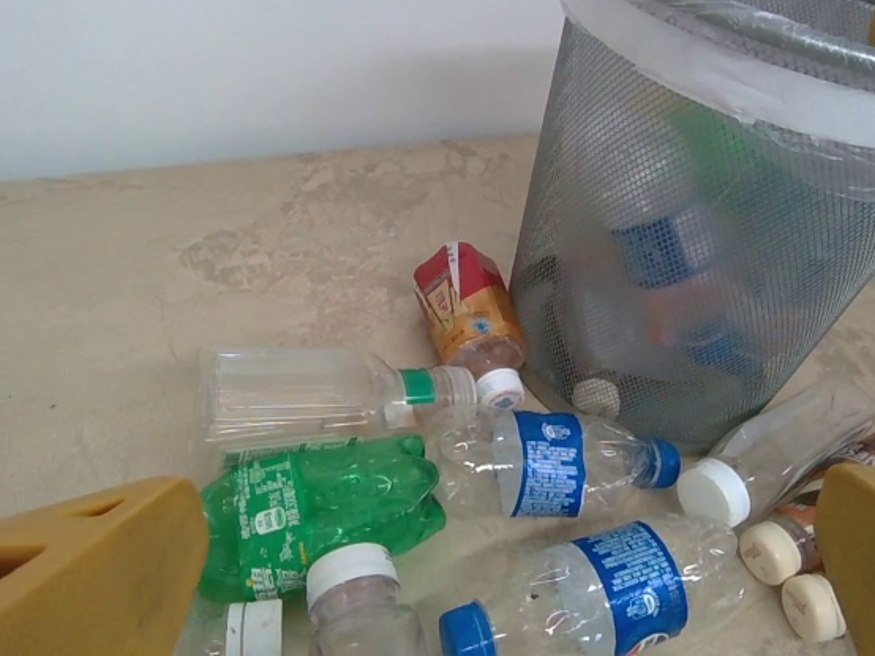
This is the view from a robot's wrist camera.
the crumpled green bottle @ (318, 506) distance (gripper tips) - 24.0 cm
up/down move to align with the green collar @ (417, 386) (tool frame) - down: 15.3 cm
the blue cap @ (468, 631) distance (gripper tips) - 21.9 cm
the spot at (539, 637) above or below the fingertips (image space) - below
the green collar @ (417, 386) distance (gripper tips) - 28.4 cm
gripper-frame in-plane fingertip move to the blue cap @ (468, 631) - left: 1.5 cm; down: 19.1 cm
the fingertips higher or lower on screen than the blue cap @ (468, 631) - higher
